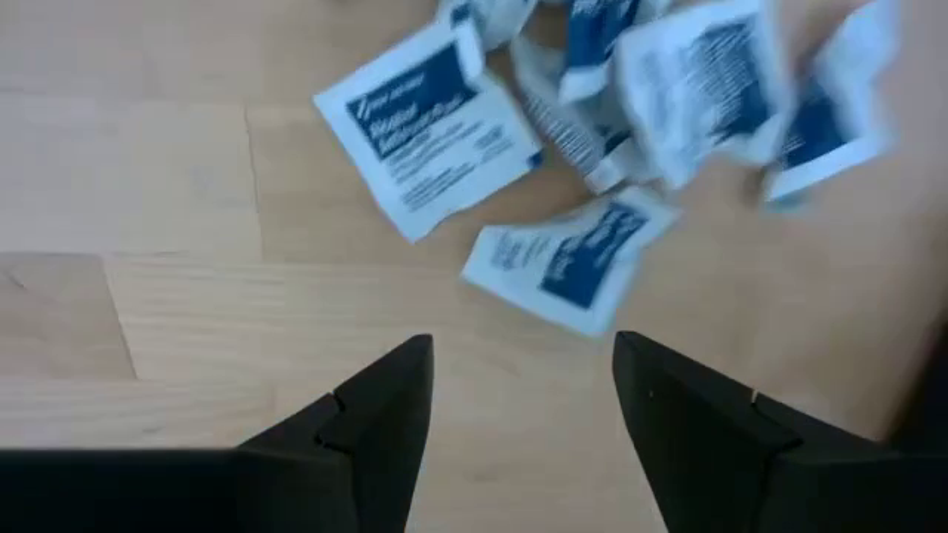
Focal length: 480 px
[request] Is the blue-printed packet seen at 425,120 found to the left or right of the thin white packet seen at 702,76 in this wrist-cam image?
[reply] Left.
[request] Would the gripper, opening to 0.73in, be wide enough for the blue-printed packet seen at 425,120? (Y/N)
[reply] N.
